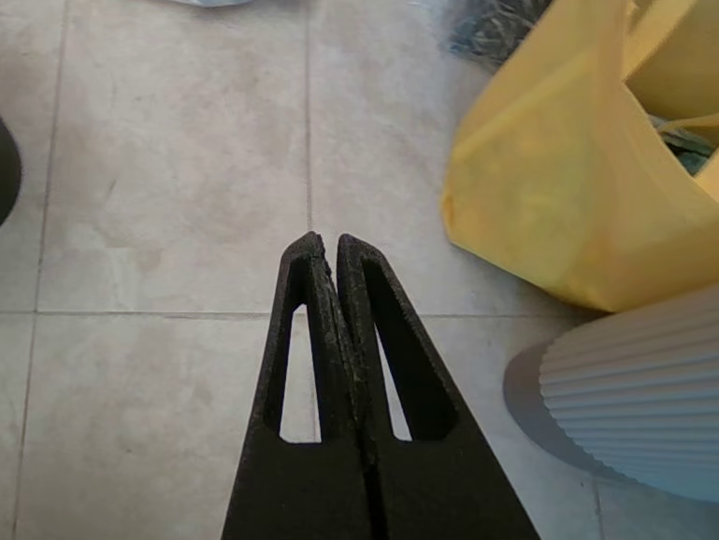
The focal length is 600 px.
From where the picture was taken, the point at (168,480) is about 59.8 cm away.
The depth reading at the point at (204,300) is 65.7 cm.
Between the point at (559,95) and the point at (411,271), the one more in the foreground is the point at (559,95).
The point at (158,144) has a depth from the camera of 69.4 cm.
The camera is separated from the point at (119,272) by 64.6 cm.
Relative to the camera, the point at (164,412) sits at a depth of 61.5 cm.
